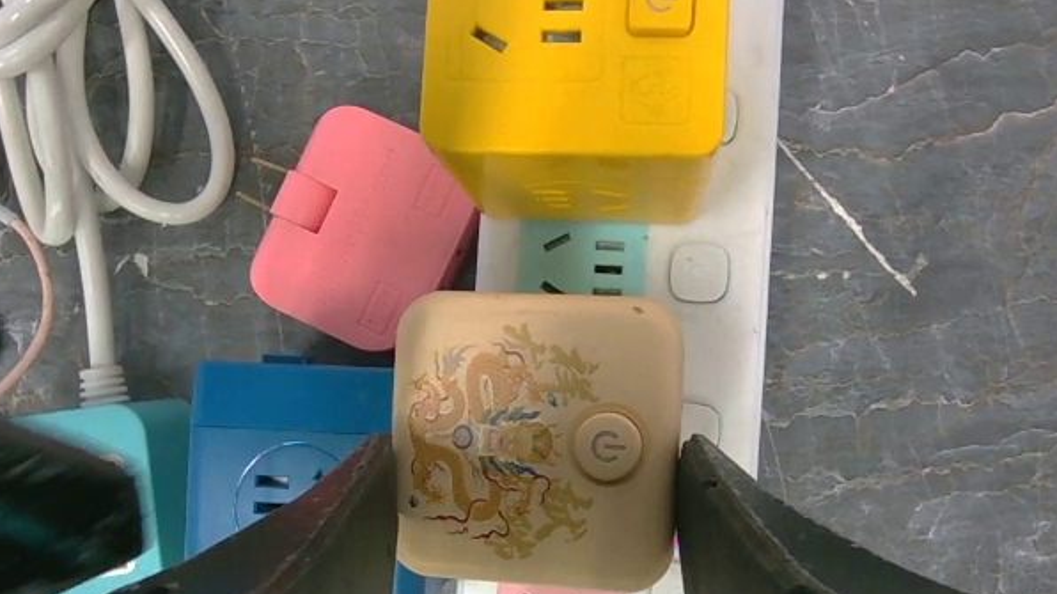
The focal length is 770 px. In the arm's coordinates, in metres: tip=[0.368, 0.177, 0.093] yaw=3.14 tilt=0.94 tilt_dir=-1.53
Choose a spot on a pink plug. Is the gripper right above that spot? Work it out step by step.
Pink plug: pixel (360, 256)
Spot straight below the gripper: (541, 450)
Offset right in the picture ≈ -0.058 m
Offset up in the picture ≈ 0.053 m
Picture right, in the arm's axes = (cos(yaw), sin(yaw)) = (cos(3.14), sin(3.14)) = (-1.000, 0.002)
Picture up, in the arm's axes = (-sin(yaw), cos(yaw)) = (-0.002, -1.000)
Move = offset right * picture right + offset up * picture up = -0.058 * (-1.000, 0.002) + 0.053 * (-0.002, -1.000) = (0.058, -0.053) m
New position = tip + move = (0.368, 0.177) + (0.058, -0.053) = (0.426, 0.124) m
Distance to move = sqrt(0.058^2 + (-0.053)^2) = 0.079 m
Lined up (within 0.02 m)? 0.079 >= 0.02, so no
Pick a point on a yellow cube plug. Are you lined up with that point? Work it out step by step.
Yellow cube plug: pixel (582, 70)
Spot straight below the gripper: (541, 450)
Offset right in the picture ≈ 0.008 m
Offset up in the picture ≈ 0.073 m
Picture right, in the arm's axes = (cos(yaw), sin(yaw)) = (cos(3.14), sin(3.14)) = (-1.000, 0.002)
Picture up, in the arm's axes = (-sin(yaw), cos(yaw)) = (-0.002, -1.000)
Move = offset right * picture right + offset up * picture up = 0.008 * (-1.000, 0.002) + 0.073 * (-0.002, -1.000) = (-0.008, -0.073) m
New position = tip + move = (0.368, 0.177) + (-0.008, -0.073) = (0.360, 0.104) m
Distance to move = sqrt((-0.008)^2 + (-0.073)^2) = 0.073 m
Lined up (within 0.02 m)? 0.073 >= 0.02, so no
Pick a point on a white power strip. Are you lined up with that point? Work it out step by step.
White power strip: pixel (724, 273)
Spot straight below the gripper: (541, 450)
Offset right in the picture ≈ 0.044 m
Offset up in the picture ≈ 0.043 m
Picture right, in the arm's axes = (cos(yaw), sin(yaw)) = (cos(3.14), sin(3.14)) = (-1.000, 0.002)
Picture up, in the arm's axes = (-sin(yaw), cos(yaw)) = (-0.002, -1.000)
Move = offset right * picture right + offset up * picture up = 0.044 * (-1.000, 0.002) + 0.043 * (-0.002, -1.000) = (-0.044, -0.043) m
New position = tip + move = (0.368, 0.177) + (-0.044, -0.043) = (0.324, 0.134) m
Distance to move = sqrt((-0.044)^2 + (-0.043)^2) = 0.062 m
Lined up (within 0.02 m)? 0.062 >= 0.02, so no
